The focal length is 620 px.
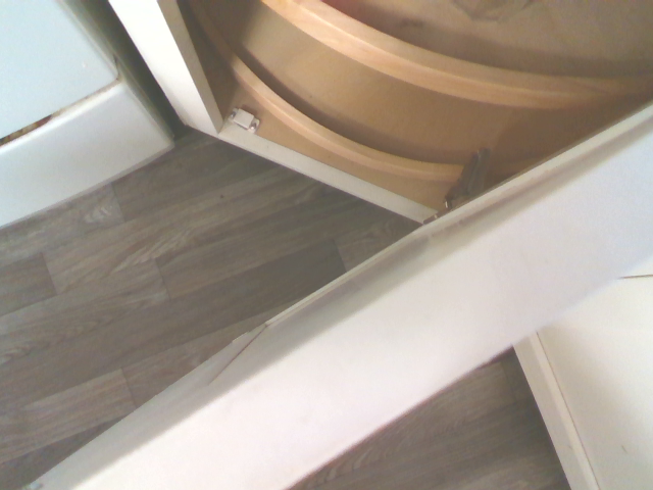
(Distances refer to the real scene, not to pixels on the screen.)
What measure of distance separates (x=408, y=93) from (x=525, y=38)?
292 mm

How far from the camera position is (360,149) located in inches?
30.17

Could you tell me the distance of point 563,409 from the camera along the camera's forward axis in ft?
2.672

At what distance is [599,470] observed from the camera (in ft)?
2.545

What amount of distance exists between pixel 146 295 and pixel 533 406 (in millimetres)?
582

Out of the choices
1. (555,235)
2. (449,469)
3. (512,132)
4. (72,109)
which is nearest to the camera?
(555,235)

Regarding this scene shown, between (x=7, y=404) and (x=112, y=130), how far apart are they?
0.445 metres

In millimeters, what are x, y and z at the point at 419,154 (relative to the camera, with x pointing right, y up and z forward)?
(118, 110, 796)

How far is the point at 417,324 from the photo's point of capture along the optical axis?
4.57 inches

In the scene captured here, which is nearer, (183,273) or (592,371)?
(592,371)

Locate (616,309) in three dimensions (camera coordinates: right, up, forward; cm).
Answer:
(26.7, -6.5, 57.8)

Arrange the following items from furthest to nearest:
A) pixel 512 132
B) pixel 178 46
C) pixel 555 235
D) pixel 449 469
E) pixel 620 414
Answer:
1. pixel 449 469
2. pixel 512 132
3. pixel 620 414
4. pixel 178 46
5. pixel 555 235

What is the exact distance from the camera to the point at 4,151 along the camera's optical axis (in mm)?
594

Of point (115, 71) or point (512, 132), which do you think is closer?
point (115, 71)

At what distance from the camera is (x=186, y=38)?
1.776 feet

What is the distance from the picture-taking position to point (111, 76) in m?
0.580

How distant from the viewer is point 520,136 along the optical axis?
808mm

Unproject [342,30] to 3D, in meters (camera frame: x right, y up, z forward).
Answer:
(0.011, 0.155, 0.459)

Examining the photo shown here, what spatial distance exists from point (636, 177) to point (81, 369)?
87.0 cm

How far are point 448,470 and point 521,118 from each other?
0.503 metres

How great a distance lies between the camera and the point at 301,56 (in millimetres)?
782

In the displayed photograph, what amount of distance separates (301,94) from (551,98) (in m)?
0.378

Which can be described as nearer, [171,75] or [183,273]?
[171,75]
